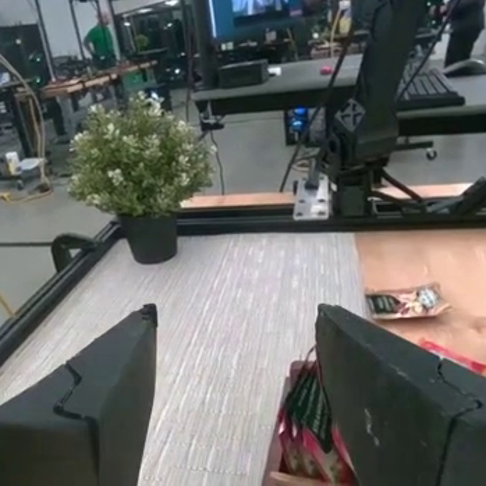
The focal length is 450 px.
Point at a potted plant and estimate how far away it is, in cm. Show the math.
Position in the image: (141, 166)
Edge pixels: (85, 119), (179, 208)
Span in the image = sqrt((179 - 85)^2 + (208 - 119)^2) = 129 px
True span: about 16.5 cm
Distance = focal length * true span / span in the image = 450 * 16.5 / 129 = 57.6 cm
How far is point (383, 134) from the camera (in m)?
0.58
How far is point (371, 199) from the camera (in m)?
0.64
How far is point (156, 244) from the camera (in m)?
0.61
